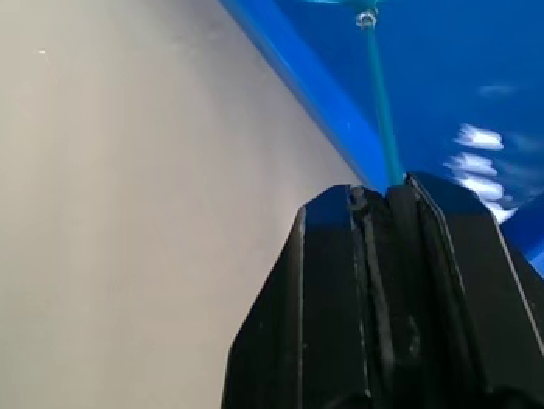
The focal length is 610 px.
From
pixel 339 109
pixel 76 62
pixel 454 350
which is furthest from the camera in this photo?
pixel 76 62

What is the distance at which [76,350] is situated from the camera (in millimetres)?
240

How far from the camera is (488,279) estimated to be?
0.064 metres

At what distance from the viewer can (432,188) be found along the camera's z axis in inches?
3.19

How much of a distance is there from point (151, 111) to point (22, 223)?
0.067 metres

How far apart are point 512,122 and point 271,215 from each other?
103 millimetres

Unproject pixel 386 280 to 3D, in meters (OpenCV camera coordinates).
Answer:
(0.013, 0.008, 0.067)

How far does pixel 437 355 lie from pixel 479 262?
0.011 metres

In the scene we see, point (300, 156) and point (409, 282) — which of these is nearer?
point (409, 282)

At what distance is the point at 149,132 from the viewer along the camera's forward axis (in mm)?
257

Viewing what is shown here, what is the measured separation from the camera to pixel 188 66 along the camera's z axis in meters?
0.260

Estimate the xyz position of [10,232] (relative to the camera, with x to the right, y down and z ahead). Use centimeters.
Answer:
(-10.2, 1.0, 25.3)

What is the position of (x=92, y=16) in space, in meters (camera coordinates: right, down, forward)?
(-0.079, -0.083, 0.272)

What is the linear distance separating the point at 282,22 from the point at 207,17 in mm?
72

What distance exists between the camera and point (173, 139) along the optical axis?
0.836 feet

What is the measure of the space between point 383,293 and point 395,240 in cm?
1.1

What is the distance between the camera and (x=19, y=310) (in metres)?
0.246

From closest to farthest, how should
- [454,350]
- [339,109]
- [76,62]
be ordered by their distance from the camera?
1. [454,350]
2. [339,109]
3. [76,62]

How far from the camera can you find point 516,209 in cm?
22.5

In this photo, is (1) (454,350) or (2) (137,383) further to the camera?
(2) (137,383)

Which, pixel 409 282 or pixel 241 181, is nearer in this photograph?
pixel 409 282

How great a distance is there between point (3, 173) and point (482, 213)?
9.05 inches

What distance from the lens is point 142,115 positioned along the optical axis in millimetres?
259
